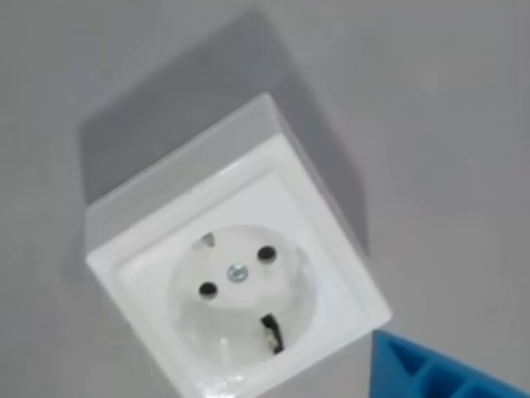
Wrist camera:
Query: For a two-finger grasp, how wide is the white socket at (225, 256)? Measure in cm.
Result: Around 6 cm
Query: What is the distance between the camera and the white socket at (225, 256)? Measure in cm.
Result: Around 32 cm
